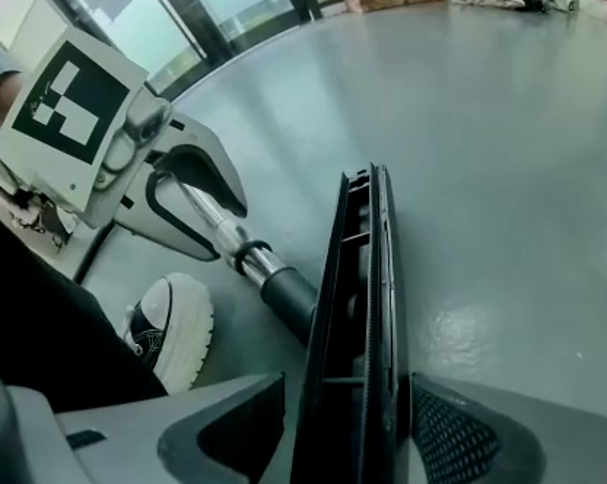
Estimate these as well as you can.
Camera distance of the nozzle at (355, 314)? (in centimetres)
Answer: 11.5 centimeters.
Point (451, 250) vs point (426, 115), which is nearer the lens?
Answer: Point (451, 250).
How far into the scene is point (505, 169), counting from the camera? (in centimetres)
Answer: 16.8 centimeters.
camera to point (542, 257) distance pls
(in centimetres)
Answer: 11.6 centimeters.
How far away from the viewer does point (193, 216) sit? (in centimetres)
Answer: 39.0 centimeters.
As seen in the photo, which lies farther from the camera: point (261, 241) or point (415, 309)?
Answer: Point (261, 241).
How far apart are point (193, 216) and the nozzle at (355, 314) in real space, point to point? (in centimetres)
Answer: 36.5 centimeters.
